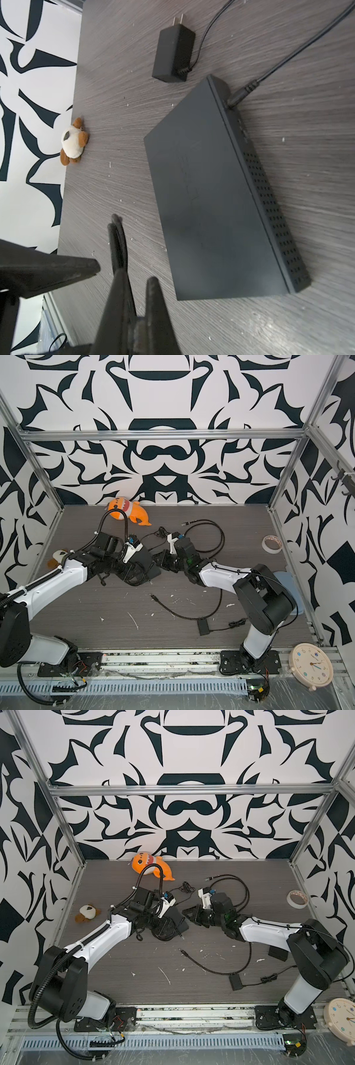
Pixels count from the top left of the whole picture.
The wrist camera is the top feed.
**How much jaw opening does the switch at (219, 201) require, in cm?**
10.3 cm

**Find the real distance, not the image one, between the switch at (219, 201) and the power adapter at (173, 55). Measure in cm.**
14.9 cm

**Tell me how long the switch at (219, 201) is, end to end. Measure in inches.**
6.2 in

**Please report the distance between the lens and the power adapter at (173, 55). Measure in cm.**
23.3 cm

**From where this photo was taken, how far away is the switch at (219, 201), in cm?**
17.1 cm

